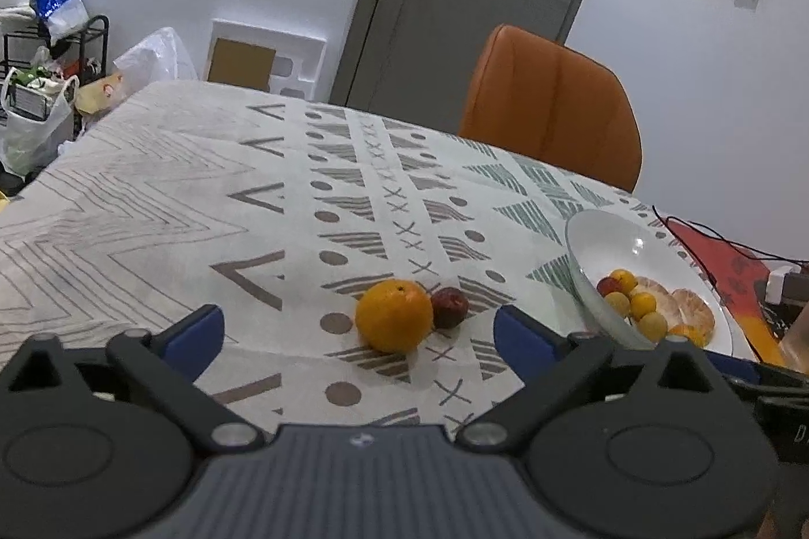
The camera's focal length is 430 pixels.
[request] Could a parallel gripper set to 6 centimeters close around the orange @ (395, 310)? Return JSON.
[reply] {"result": true}
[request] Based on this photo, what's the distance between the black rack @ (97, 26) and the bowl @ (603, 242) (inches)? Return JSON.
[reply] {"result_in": 72.7}
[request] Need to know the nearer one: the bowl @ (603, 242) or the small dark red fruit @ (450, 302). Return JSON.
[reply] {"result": "small dark red fruit"}
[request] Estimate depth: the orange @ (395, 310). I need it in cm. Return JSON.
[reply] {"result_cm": 22.3}
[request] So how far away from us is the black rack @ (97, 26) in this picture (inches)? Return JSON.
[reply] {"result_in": 55.4}
